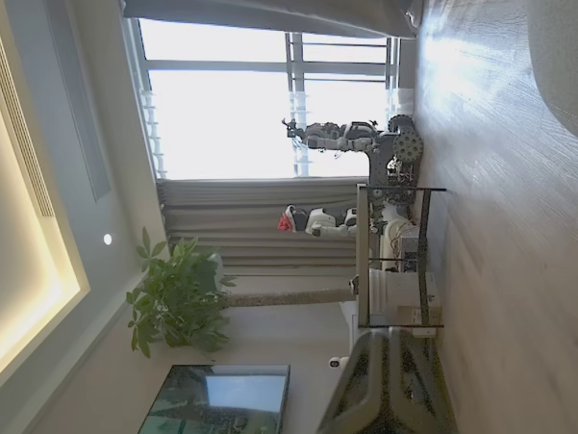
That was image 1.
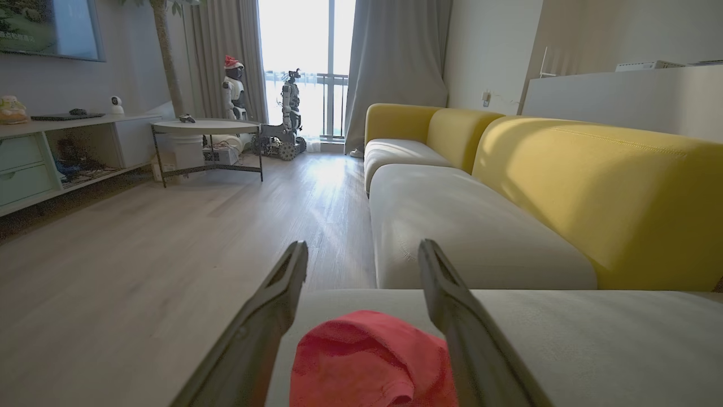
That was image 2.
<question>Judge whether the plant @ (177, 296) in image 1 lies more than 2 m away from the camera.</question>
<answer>yep</answer>
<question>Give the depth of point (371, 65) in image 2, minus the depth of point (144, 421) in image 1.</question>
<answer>0.70 m</answer>
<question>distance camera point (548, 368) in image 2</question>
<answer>0.38 m</answer>
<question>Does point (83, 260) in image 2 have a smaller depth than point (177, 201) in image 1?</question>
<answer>yep</answer>
